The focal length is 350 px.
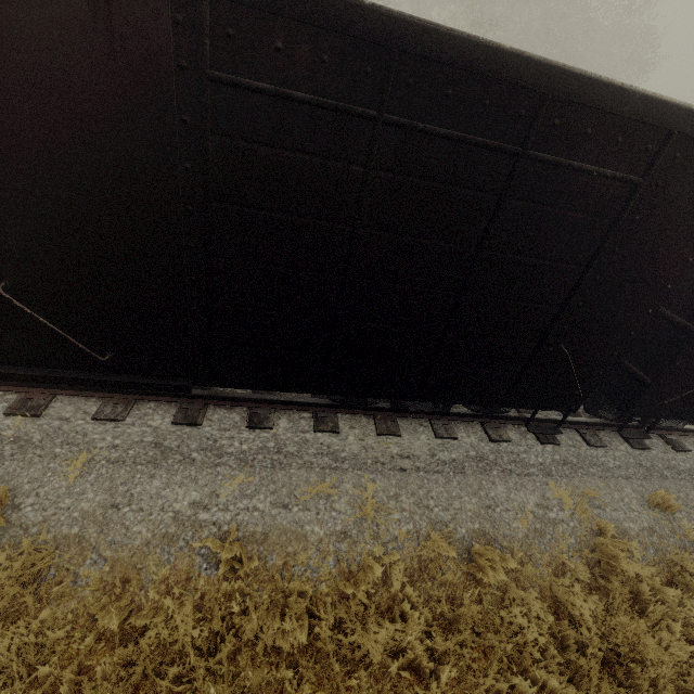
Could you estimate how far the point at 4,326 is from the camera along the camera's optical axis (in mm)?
3455

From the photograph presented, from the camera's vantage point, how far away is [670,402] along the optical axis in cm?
547

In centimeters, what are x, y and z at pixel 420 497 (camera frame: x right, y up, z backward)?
(107, -219, -506)

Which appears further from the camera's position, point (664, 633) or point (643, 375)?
point (643, 375)

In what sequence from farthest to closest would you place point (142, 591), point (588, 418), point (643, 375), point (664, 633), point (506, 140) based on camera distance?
1. point (588, 418)
2. point (643, 375)
3. point (664, 633)
4. point (142, 591)
5. point (506, 140)

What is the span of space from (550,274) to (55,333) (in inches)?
208

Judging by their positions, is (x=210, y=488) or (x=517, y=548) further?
(x=517, y=548)

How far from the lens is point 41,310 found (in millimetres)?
3402

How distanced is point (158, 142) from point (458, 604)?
19.0 feet

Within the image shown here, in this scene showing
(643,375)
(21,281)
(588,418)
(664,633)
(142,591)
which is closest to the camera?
(21,281)

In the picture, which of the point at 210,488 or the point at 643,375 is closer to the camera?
the point at 210,488

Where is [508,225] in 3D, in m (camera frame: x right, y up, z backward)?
(1.61, 1.22, -3.46)

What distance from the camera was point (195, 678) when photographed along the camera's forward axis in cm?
339

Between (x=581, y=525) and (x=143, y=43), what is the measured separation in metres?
7.43

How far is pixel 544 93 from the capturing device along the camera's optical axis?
282 centimetres

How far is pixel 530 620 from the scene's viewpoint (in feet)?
14.1

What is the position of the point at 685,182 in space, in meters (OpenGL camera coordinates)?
(3.34, 1.62, -3.42)

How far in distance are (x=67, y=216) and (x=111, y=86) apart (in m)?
1.12

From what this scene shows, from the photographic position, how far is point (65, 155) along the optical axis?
270 centimetres

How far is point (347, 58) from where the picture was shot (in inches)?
101

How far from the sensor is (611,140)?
311cm

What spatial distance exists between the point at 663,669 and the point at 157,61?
7682 millimetres

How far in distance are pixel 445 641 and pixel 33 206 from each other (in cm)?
578
